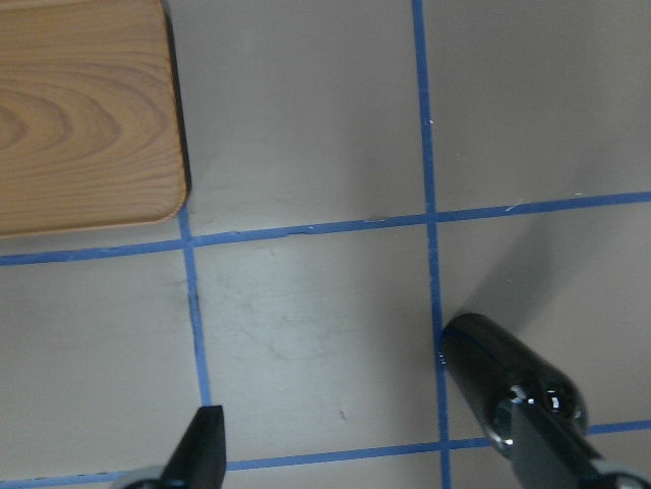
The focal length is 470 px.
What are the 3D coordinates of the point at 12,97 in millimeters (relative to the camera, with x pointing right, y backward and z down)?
(-300, -443, -138)

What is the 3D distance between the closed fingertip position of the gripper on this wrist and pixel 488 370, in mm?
234

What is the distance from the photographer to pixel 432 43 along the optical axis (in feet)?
1.451

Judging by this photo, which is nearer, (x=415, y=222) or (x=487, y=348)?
(x=487, y=348)

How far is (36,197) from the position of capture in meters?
0.455

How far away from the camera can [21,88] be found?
442mm

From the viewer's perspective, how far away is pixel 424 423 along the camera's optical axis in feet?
1.604

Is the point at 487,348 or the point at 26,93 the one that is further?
the point at 26,93

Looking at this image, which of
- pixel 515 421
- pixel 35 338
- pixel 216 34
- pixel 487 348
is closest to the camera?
pixel 515 421

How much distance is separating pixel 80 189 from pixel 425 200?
0.334 m

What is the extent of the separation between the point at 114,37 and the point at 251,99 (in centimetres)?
13.8

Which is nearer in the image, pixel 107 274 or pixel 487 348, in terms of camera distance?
pixel 487 348

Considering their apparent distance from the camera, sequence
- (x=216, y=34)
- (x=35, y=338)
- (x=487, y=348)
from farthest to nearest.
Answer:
(x=35, y=338) → (x=216, y=34) → (x=487, y=348)

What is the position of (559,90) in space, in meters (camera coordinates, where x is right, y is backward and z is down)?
(0.219, -0.448, -0.146)

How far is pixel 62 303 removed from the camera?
0.470 meters

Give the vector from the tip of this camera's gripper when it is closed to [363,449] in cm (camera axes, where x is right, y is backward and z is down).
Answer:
(2.3, -33.2, 15.7)

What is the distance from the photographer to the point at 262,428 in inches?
19.20

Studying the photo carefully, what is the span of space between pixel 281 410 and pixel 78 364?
21.1 cm

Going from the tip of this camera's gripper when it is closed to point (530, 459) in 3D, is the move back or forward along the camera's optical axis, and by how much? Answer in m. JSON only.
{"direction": "back", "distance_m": 0.028}

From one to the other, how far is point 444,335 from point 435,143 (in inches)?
7.46

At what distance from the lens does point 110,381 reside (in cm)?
48.1

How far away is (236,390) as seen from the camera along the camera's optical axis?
1.583ft

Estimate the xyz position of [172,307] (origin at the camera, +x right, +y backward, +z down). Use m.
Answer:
(-0.158, -0.471, 0.063)

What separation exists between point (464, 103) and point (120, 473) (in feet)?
1.685

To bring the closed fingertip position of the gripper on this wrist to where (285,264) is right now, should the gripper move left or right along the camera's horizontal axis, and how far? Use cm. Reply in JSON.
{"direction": "left", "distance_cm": 5.6}

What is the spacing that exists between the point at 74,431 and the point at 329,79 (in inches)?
17.34

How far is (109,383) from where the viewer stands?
18.93 inches
